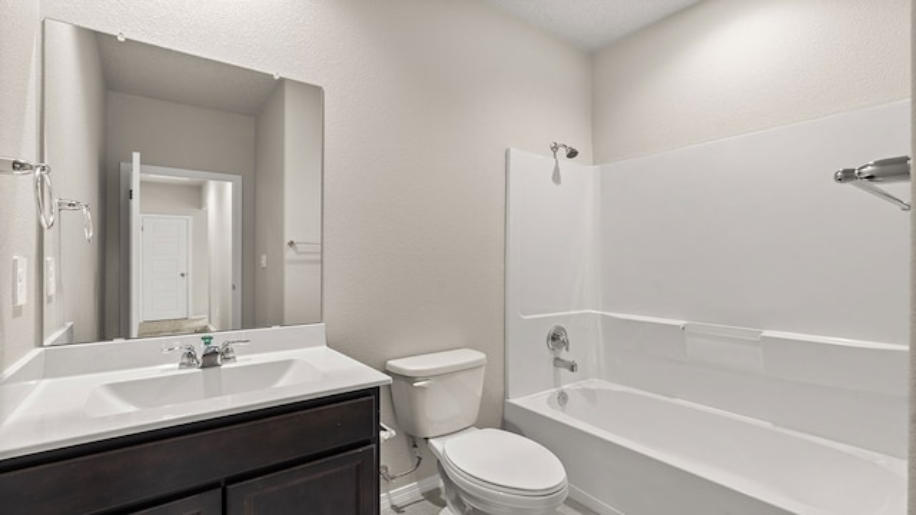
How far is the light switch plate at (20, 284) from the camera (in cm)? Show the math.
Edge pixels: (19, 255), (19, 306)
Physical span ≈ 13.2 cm
Span in pixels = 306 - 255 = 51 px
Focal length ≈ 430 px
Distance = focal length * physical span / span in pixels = 430 * 13.2 / 51 = 111.3 cm
